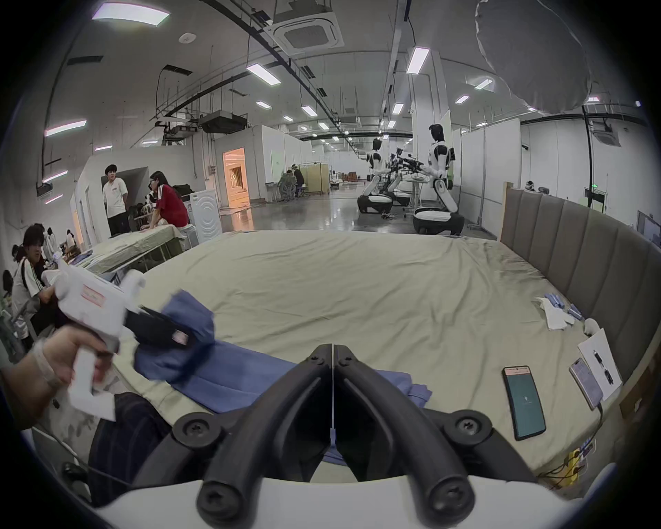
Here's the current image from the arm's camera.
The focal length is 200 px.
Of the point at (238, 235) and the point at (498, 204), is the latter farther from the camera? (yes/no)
yes
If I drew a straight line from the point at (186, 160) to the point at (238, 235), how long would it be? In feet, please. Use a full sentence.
A straight line from the point at (186, 160) to the point at (238, 235) would be 25.6 feet long.
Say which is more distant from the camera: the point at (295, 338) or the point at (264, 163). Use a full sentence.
In terms of distance to the camera, between the point at (295, 338) and the point at (264, 163) the larger belongs to the point at (264, 163).
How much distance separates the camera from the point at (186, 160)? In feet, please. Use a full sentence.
As far as I can tell, the point at (186, 160) is 18.6 feet from the camera.
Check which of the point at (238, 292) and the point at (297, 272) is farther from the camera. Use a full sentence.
Out of the point at (238, 292) and the point at (297, 272), the one further from the camera is the point at (297, 272).
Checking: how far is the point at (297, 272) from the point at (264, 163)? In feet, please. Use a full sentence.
The straight-line distance between the point at (297, 272) and the point at (264, 163) is 24.5 feet.
